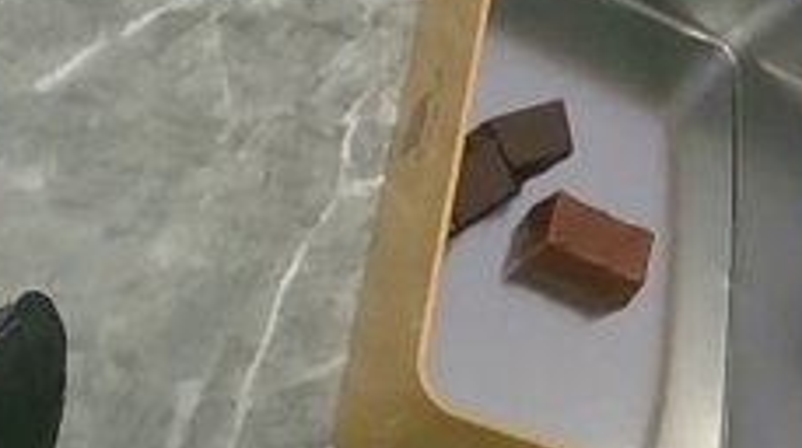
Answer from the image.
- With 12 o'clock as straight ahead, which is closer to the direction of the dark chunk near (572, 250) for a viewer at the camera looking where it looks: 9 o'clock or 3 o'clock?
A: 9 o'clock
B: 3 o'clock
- B: 3 o'clock
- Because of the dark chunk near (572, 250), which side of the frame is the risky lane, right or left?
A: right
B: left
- A: right
